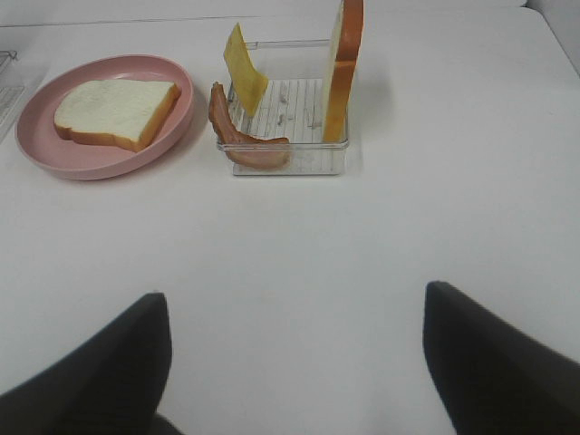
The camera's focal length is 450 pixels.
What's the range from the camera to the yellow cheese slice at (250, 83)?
21.4in

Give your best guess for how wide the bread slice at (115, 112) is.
5.0in

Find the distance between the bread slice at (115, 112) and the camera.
20.3in

